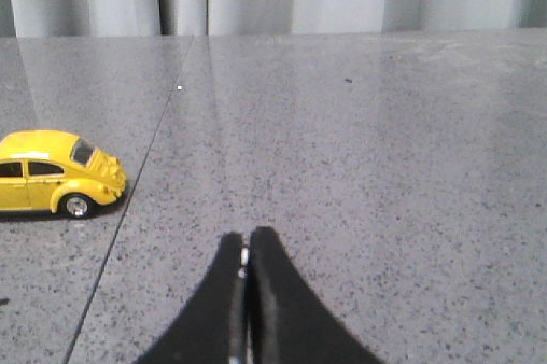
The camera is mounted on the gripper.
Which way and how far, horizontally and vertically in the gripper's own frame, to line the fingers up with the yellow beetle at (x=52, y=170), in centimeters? 11.0 cm left / 5.5 cm down
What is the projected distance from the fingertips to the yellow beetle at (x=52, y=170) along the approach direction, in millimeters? 167 mm
